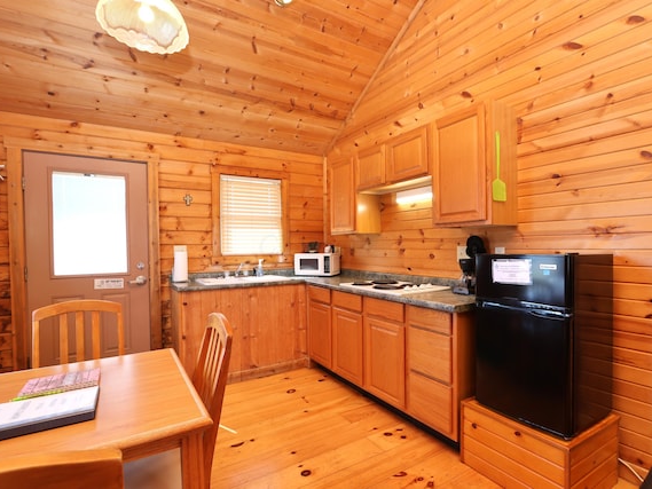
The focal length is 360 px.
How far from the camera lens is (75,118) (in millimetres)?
3163

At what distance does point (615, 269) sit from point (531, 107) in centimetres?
112

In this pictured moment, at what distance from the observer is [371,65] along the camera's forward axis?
3.57 meters

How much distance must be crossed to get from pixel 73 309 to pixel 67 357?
0.81 ft

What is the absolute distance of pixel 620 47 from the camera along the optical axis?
1.88 m

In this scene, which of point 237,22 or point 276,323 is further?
point 276,323

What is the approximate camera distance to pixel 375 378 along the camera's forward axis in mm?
2691

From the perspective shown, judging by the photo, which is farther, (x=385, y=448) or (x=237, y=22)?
(x=237, y=22)

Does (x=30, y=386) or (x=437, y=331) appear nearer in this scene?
(x=30, y=386)

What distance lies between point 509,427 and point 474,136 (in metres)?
1.68

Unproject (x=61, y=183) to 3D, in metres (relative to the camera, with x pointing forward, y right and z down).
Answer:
(3.14, -2.28, -0.52)

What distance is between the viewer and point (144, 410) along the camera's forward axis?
1.10m

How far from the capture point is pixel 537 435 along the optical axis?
5.60 feet

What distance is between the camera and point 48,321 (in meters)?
3.08

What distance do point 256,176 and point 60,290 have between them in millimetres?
2101

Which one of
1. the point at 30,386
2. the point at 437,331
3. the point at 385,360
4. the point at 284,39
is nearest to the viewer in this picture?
the point at 30,386

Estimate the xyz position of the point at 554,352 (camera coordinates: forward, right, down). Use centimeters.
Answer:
(168, 108, 51)

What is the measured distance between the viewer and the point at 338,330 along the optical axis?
3.12 meters

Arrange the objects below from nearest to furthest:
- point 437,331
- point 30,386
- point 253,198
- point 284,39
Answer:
point 30,386
point 437,331
point 284,39
point 253,198

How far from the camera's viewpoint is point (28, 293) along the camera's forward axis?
302cm

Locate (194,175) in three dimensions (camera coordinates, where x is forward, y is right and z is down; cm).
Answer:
(371, -135, -71)

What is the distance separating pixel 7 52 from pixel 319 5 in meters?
2.31

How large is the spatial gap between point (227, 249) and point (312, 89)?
6.15 ft
